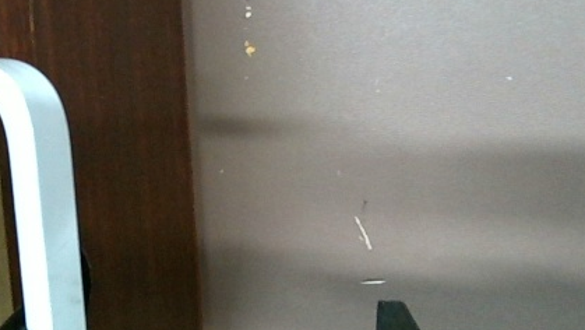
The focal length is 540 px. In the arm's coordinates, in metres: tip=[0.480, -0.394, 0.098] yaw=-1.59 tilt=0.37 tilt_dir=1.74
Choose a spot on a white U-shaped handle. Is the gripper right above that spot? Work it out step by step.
White U-shaped handle: at (27, 101)
Going straight down, the gripper lands at: (312, 201)
Gap right in the picture ≈ -0.026 m
Gap up in the picture ≈ 0.070 m
Picture right, in the arm's axes = (cos(yaw), sin(yaw)) = (cos(-1.59), sin(-1.59)) = (-0.019, -1.000)
Picture up, in the arm's axes = (-sin(yaw), cos(yaw)) = (1.000, -0.019)
Move = gap right * picture right + gap up * picture up = -0.026 * (-0.019, -1.000) + 0.070 * (1.000, -0.019) = (0.070, 0.025) m
Goal = tip + move = (0.480, -0.394) + (0.070, 0.025) = (0.550, -0.369) m
Length of the move = sqrt(0.070^2 + 0.025^2) = 0.074 m
Lined up (within 0.02 m)? 0.074 >= 0.02, so no
